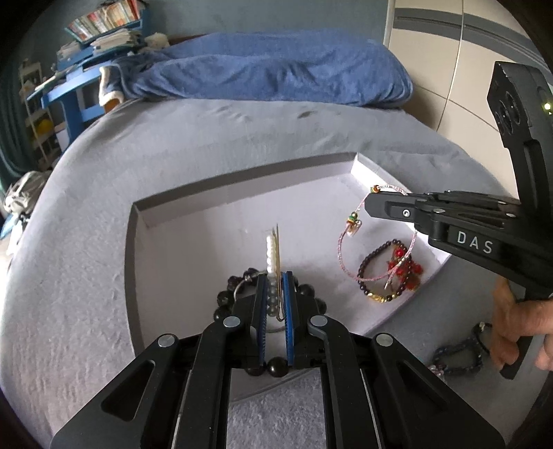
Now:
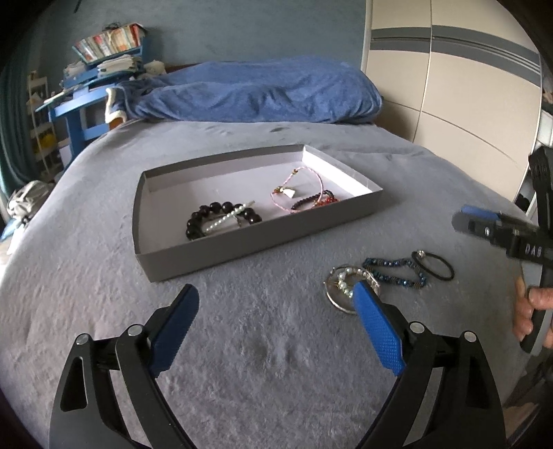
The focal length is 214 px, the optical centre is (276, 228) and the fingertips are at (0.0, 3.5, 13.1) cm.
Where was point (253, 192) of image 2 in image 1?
[299, 236]
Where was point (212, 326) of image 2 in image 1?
out of view
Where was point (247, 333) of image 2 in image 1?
out of view
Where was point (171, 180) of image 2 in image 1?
[177, 209]
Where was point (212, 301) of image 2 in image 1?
[272, 436]
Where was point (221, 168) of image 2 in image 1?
[247, 188]
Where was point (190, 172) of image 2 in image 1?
[203, 197]
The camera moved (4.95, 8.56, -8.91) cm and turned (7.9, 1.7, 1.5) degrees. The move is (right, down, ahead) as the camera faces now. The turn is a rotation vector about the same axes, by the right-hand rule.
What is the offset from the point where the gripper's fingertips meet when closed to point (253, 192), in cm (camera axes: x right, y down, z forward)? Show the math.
In image 1: (299, 236)
Lens distortion: small
Corrected for the turn = (299, 236) rotated by (-7.9, -1.7, -1.5) degrees = (293, 265)
Shift in y = 265 - 192 = 73 px
Pixels from centre = 265 - 228 = 37 px
Depth = (focal length * move down - pixels from centre * move ahead) / shift = (214 * 8.56 - 37 * (-8.91)) / 73 = (1831.84 - (-329.67)) / 73 = 2161.51 / 73 = 29.6 cm
Right of the camera = (x - centre x) * depth / focal length = (253 - 276) * 29.6 / 214 = -3.2 cm
Down from the camera = (y - centre y) * depth / focal length = (192 - 228) * 29.6 / 214 = -5.0 cm
From the fingertips = (right, down, depth) - fingertips = (-3.2, -5.0, 29.6) - (0.0, 3.5, 13.1) = (-3.2, -8.5, 16.5) cm
Between the fingers? no
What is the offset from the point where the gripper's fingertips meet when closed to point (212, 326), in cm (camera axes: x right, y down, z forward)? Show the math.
In image 1: out of view, so can't triangulate
Estimated depth ≈ 13.9 cm
Right of the camera ≈ -4.7 cm
Down from the camera ≈ 7.2 cm
From the fingertips = (right, down, depth) - fingertips = (-4.7, 7.2, 13.9) - (0.0, 3.5, 13.1) = (-4.7, 3.7, 0.8) cm
Between the fingers? no
